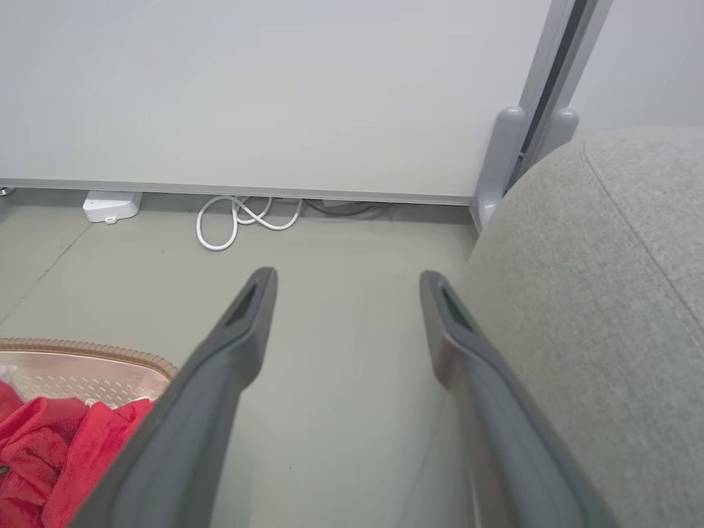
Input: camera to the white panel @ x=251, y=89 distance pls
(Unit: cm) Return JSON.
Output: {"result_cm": 52.2}
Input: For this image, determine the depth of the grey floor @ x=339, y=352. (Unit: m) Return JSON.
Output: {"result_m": 0.509}
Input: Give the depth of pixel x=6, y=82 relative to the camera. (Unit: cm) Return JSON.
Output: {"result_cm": 52.6}
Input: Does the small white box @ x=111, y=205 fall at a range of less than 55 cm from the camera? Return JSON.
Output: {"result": false}
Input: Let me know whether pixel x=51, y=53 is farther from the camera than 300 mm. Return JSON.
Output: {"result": true}
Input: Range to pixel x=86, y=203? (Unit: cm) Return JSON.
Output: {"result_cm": 68.8}
